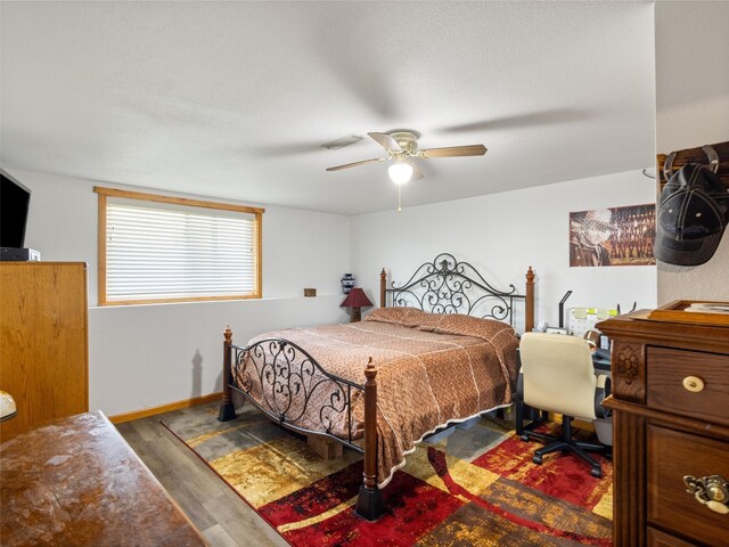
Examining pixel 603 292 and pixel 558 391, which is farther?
pixel 603 292

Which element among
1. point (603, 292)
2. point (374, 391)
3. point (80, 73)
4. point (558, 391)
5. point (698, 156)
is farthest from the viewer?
point (603, 292)

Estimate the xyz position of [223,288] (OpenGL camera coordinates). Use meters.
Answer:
(-1.71, -0.19, -4.69)

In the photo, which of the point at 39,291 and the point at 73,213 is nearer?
the point at 39,291

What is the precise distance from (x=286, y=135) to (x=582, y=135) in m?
1.92

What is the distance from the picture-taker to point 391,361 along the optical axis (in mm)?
2840

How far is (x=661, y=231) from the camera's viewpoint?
1.10 metres

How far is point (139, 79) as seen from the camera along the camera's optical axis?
1787 mm

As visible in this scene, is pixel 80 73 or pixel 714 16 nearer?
pixel 714 16

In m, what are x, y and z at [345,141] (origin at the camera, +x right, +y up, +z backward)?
(-0.13, 0.88, -2.58)

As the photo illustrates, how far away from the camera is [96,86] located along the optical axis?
1.85m

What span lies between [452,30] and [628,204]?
2.81 meters

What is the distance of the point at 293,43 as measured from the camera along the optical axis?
4.99 ft

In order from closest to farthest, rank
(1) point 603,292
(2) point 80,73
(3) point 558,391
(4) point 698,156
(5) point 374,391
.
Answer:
(4) point 698,156, (2) point 80,73, (5) point 374,391, (3) point 558,391, (1) point 603,292

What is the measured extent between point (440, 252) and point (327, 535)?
341 centimetres

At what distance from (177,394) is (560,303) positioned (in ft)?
13.1

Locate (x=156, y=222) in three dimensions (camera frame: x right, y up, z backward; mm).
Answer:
(-2237, 545, -4145)

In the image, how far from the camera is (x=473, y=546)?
201 cm

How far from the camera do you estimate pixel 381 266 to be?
219 inches

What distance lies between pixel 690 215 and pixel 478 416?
9.41 ft

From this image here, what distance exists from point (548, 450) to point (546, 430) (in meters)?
0.64

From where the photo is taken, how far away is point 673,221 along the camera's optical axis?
1.07m

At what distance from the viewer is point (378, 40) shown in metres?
1.49
